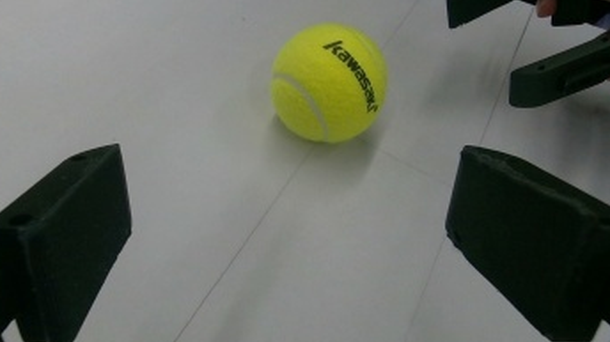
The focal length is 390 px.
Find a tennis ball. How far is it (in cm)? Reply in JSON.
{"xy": [328, 87], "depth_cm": 19.7}
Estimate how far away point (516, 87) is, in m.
0.192
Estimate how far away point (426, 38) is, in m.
0.320
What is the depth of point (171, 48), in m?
0.280
